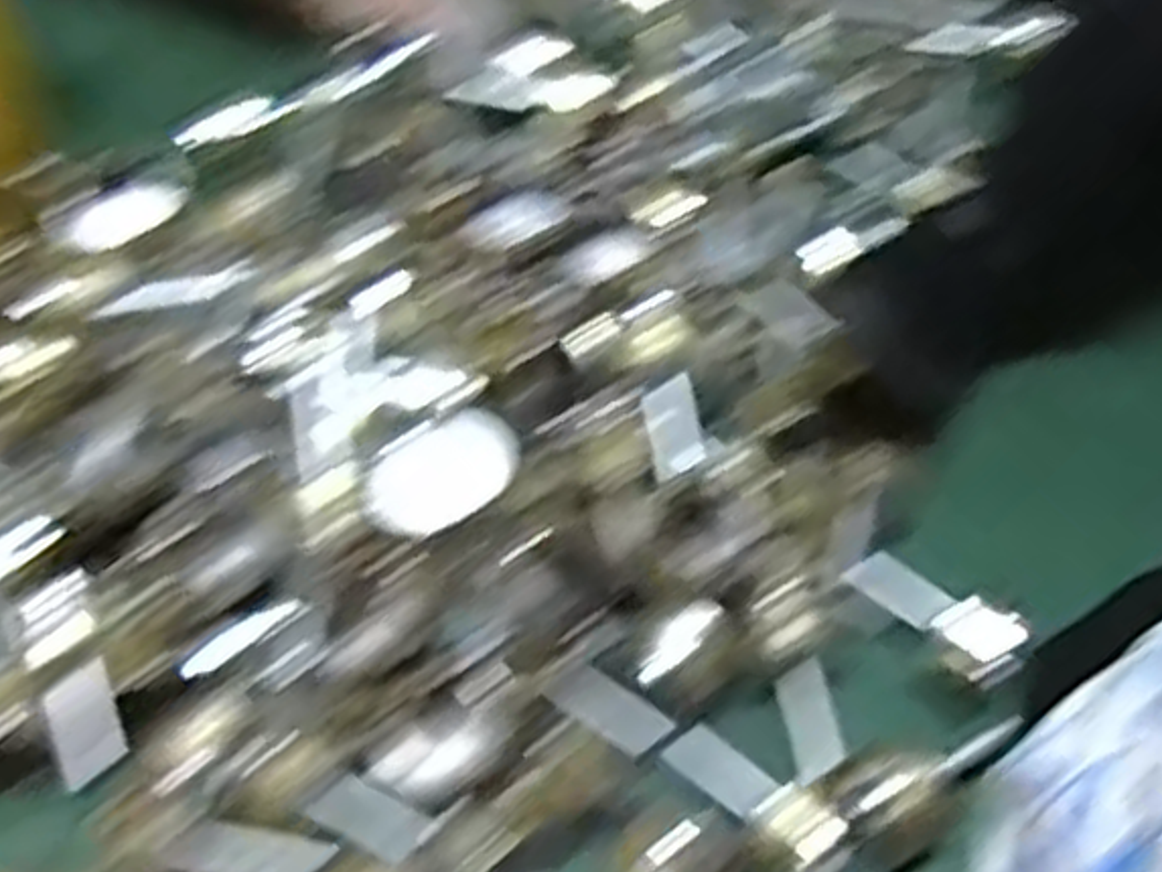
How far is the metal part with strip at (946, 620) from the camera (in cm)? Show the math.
Endpoints: (843, 574), (1022, 663)
Physical size ≈ 11.8 cm
Size in the image = √((1022 - 843)² + (663 - 574)²) = 200 px
Focal length ≈ 1340 px
Distance from the camera = focal length · physical size / size in the image = 1340 · 11.8 / 200 = 79.1 cm
